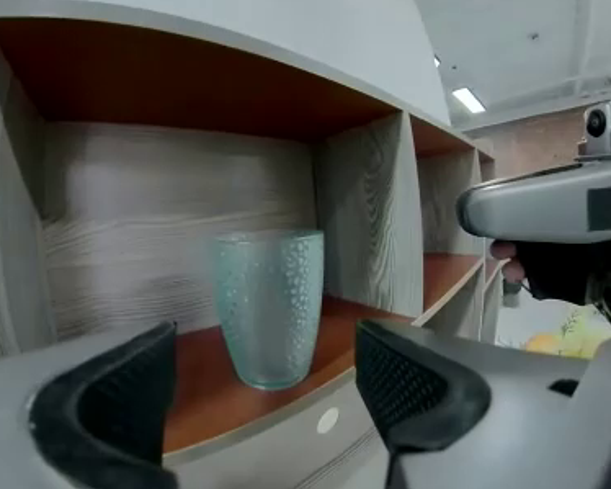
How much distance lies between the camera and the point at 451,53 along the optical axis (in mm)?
2217

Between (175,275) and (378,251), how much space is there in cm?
20.3

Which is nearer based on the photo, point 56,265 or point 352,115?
point 56,265

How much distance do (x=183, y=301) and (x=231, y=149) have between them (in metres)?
0.162

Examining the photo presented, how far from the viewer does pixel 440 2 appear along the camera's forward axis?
4.739 ft

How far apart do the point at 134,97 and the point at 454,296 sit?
60.4 cm

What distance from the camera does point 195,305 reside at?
8.95 inches

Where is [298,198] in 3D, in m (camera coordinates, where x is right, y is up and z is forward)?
(-0.008, 0.056, 0.300)

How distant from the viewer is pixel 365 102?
0.607 ft

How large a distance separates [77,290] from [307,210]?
26.1 cm

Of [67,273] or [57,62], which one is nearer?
[57,62]

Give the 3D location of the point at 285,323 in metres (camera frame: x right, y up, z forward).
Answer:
(-0.011, -0.045, 0.140)

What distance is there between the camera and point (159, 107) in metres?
0.148

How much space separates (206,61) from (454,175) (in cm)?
49.2

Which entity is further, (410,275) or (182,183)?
(410,275)

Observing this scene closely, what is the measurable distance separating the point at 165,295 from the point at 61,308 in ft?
0.304

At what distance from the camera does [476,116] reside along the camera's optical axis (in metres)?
3.826

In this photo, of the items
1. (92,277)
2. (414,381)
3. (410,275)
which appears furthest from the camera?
(410,275)

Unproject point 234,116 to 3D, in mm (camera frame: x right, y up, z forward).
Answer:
(-61, 112, 191)

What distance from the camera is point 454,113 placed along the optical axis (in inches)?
151.47

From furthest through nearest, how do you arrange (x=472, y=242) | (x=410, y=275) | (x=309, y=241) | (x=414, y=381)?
(x=472, y=242) > (x=410, y=275) > (x=309, y=241) > (x=414, y=381)

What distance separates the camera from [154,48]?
3.26 inches

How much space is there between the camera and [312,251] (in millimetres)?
141
